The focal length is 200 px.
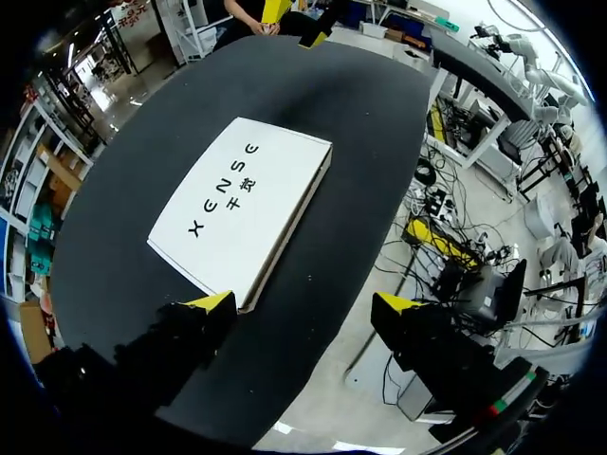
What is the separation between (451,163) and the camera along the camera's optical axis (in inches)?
45.94

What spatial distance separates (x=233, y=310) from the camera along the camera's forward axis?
104 mm

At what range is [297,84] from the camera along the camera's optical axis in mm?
318

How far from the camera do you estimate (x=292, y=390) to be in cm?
15.7

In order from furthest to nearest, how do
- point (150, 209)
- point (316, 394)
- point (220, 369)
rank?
point (316, 394), point (150, 209), point (220, 369)

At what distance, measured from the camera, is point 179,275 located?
0.660 feet

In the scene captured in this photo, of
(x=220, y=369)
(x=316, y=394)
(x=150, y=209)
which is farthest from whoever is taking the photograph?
(x=316, y=394)

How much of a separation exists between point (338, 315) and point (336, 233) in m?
0.087

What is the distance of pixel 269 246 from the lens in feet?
0.564

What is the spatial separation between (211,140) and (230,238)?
0.189 m

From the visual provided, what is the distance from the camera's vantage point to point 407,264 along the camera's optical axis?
89.9 centimetres

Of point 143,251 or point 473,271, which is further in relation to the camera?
point 473,271

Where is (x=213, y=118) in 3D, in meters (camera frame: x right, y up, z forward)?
(-0.160, 0.182, 0.291)

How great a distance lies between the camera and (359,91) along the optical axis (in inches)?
12.21

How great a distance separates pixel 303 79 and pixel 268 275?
1.203 feet

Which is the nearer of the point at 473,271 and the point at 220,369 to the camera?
the point at 220,369

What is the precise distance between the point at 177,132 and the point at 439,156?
155.2 centimetres

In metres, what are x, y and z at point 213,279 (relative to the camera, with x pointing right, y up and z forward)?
(-0.083, -0.051, 0.164)

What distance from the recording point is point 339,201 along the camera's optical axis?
0.753ft

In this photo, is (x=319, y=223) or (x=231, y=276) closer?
(x=231, y=276)

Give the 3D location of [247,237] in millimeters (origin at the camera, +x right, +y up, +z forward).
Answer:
(-53, -13, 176)

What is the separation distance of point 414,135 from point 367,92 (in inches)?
5.02

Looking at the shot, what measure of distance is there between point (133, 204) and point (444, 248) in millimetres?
1251
